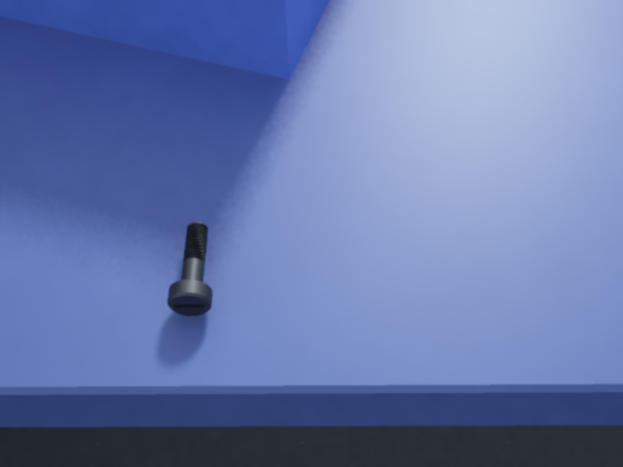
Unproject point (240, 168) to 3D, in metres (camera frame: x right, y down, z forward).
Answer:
(-0.028, -0.026, 0.338)

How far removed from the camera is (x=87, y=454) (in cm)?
113.8

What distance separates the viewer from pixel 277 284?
1.000 ft

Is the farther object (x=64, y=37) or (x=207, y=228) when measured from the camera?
(x=64, y=37)

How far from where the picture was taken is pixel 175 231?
0.320 metres

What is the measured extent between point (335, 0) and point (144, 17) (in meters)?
0.090

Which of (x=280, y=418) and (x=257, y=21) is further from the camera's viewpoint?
(x=257, y=21)

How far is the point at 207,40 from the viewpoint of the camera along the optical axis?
36.5cm

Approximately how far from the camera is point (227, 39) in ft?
1.183

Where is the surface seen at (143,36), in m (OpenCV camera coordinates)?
(-0.074, -0.087, 0.376)

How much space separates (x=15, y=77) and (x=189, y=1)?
87mm

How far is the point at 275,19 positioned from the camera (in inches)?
13.51

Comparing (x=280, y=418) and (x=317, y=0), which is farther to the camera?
(x=317, y=0)

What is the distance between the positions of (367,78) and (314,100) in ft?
0.086

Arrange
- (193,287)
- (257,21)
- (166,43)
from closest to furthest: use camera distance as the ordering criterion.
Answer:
(193,287), (257,21), (166,43)

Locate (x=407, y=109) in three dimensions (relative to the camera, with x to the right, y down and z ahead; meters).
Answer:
(0.040, -0.052, 0.355)

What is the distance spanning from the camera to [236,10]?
34.6 cm

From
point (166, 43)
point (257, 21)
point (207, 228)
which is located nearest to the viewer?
point (207, 228)

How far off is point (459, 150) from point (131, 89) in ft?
0.465

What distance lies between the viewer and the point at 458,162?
13.26 inches

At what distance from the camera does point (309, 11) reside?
1.213 ft

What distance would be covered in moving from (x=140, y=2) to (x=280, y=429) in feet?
2.863

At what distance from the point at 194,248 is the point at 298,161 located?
6.2cm
